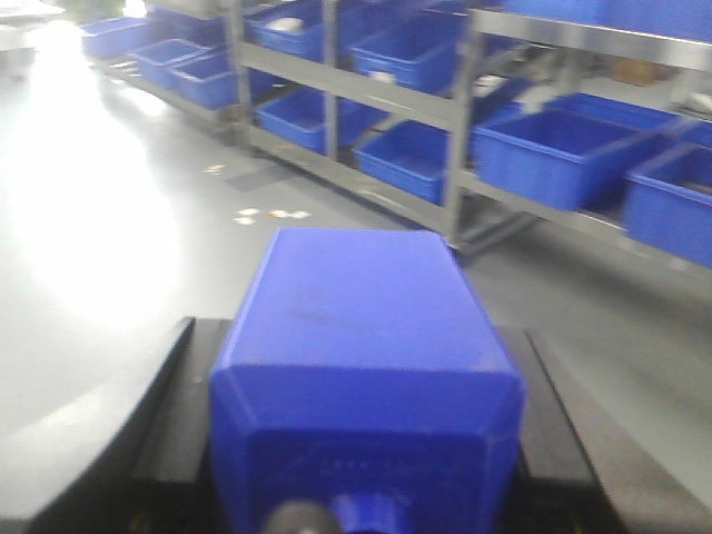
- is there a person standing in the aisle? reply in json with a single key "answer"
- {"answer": "no"}
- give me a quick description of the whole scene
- it's an indoor space with a smooth grey floor and metal shelving holding lots of blue plastic bins. a chunky blue object with angled edges fills the bottom middle of the view, with dark parts on either side of it. bright light reflects off the floor on the left.
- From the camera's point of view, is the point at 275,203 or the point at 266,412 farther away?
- The point at 275,203.
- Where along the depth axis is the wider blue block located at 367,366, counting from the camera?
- 7.6 centimetres.
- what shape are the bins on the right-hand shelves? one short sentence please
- they're rectangular and open at the top.
